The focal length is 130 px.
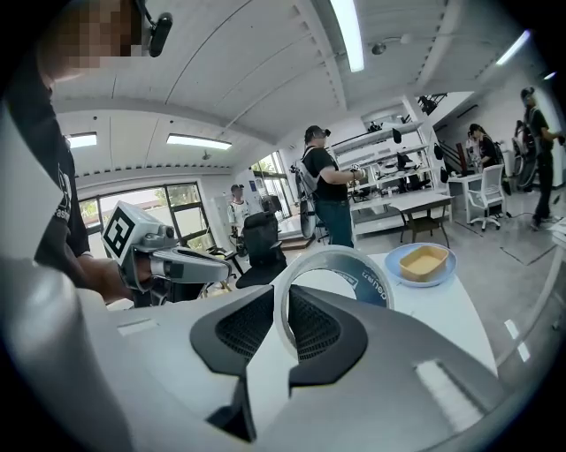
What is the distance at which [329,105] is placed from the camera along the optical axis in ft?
7.533

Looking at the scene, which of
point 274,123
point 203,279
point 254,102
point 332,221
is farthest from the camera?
point 274,123

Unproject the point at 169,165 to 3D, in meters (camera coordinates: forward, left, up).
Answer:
(2.586, 2.814, 1.393)

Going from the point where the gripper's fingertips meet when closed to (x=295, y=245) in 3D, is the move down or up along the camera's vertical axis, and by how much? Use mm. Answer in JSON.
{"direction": "down", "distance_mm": 519}

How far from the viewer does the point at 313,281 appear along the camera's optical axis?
1.676 feet

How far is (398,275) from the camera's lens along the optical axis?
1.054 feet

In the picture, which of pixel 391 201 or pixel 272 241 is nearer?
pixel 272 241

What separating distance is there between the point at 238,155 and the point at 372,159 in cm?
348.7

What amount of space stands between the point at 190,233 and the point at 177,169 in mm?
1742

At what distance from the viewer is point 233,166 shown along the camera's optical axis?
4243mm

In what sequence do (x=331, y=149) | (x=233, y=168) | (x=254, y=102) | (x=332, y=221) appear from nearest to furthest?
(x=332, y=221)
(x=254, y=102)
(x=331, y=149)
(x=233, y=168)

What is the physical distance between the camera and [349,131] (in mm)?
6246

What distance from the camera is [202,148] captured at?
261.2 cm

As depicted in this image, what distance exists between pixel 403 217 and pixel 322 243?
170.3 cm

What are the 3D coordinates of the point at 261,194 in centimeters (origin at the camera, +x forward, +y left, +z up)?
(518.5, 85.2, 106.7)

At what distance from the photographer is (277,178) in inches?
223.39

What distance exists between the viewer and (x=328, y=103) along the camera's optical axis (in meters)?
2.227

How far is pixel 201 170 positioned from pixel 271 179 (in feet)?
9.320

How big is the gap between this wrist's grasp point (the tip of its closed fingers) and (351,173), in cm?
133.0

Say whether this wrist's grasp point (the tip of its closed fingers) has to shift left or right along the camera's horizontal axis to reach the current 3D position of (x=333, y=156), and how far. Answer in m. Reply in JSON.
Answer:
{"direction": "right", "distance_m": 0.961}

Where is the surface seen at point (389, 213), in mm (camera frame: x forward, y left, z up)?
(2522, -2375, 187)

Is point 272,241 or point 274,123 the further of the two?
point 274,123

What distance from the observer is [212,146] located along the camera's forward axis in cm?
207.0

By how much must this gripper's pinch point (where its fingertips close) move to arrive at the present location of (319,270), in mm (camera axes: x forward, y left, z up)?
(463, -172, -168)

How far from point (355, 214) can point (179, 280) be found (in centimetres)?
383.8

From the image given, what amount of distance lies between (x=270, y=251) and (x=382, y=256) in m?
1.154
